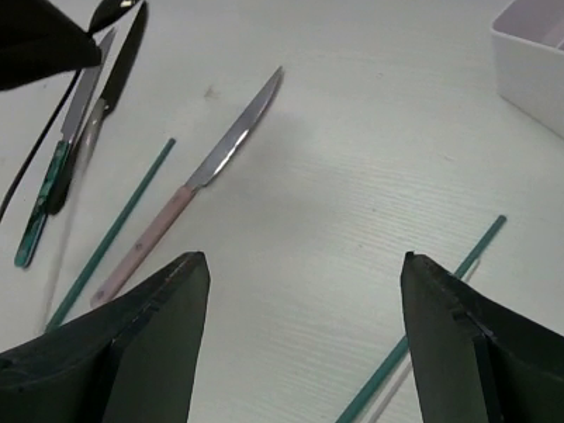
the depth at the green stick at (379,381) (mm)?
Approximately 334 millimetres.
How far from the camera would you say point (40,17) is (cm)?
Approximately 30.4 centimetres.
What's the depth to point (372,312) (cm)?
Approximately 34.9 centimetres.
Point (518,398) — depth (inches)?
Approximately 2.6 inches.
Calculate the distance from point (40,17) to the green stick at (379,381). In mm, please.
Approximately 285 millimetres.
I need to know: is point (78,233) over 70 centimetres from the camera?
No.
